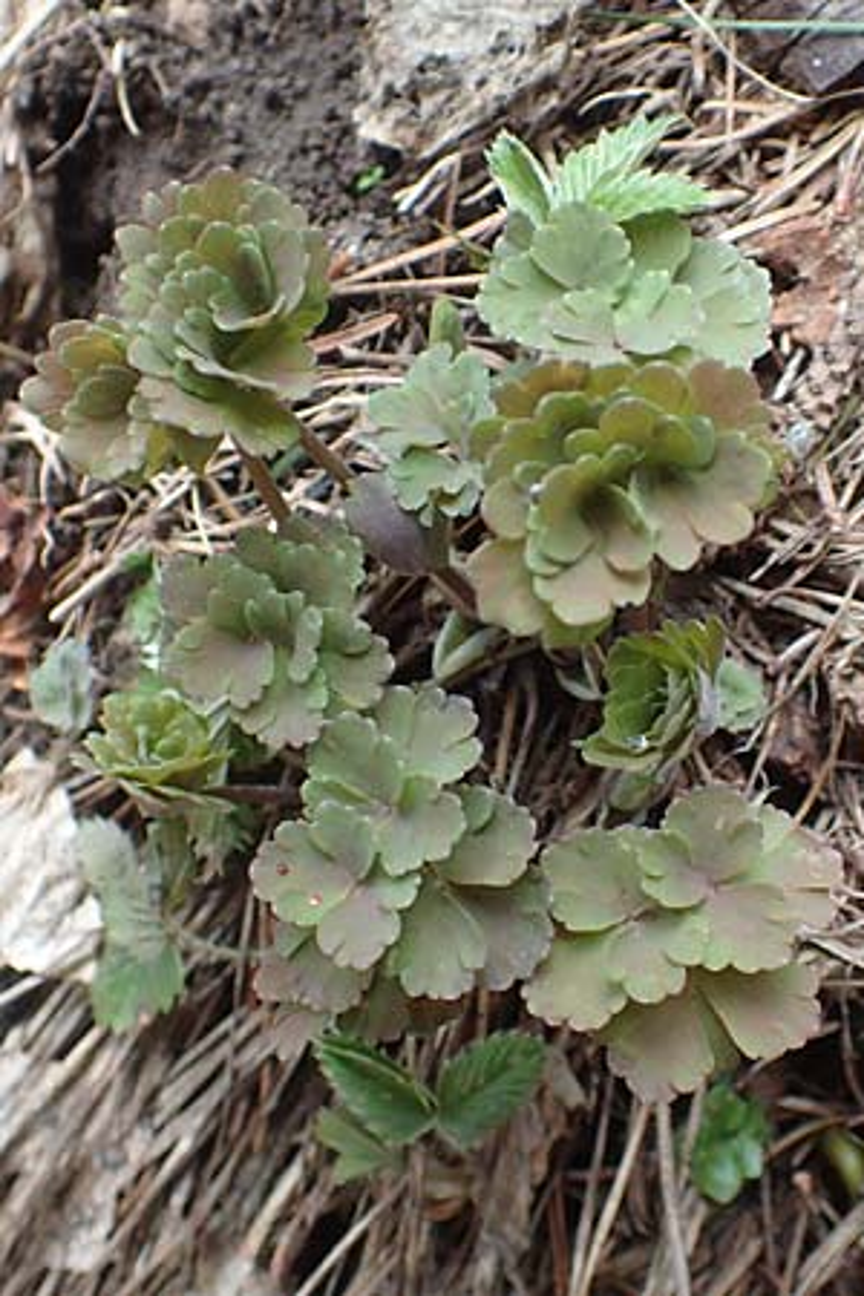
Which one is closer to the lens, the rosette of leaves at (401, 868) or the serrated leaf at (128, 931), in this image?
the rosette of leaves

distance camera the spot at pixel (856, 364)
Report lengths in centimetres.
roughly 42.9 centimetres

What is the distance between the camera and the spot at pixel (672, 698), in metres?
roughly 0.385 metres

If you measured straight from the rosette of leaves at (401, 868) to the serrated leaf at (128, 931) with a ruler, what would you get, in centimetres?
roughly 8.5 centimetres

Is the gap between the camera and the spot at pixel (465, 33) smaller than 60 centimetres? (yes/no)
yes

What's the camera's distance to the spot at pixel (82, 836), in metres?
roughly 0.453 metres

